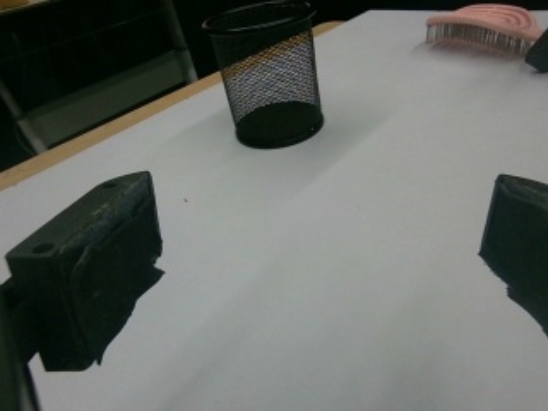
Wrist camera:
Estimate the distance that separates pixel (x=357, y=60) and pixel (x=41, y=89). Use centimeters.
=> 148.2 cm
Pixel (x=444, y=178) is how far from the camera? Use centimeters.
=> Its depth is about 24.6 cm.
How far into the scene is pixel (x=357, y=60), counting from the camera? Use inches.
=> Around 18.2 in.
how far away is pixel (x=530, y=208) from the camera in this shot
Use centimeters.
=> Maybe 7.8 cm.
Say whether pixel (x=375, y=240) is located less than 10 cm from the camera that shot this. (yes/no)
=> no
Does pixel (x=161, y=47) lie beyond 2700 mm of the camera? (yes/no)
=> no
